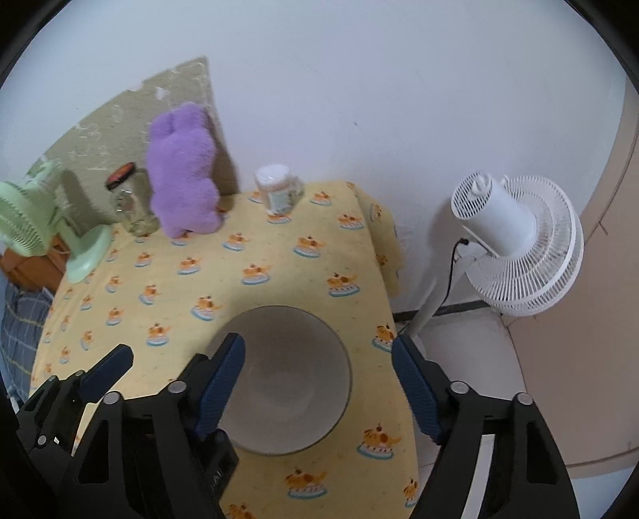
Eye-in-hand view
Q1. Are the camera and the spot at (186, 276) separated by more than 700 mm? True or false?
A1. False.

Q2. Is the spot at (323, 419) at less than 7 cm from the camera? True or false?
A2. False.

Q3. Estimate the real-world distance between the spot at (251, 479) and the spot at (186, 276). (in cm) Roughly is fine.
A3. 28 cm.

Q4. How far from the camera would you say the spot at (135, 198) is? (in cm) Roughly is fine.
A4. 33 cm.

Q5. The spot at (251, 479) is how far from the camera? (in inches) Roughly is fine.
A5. 7 in.

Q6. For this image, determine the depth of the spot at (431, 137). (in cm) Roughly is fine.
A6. 37 cm.

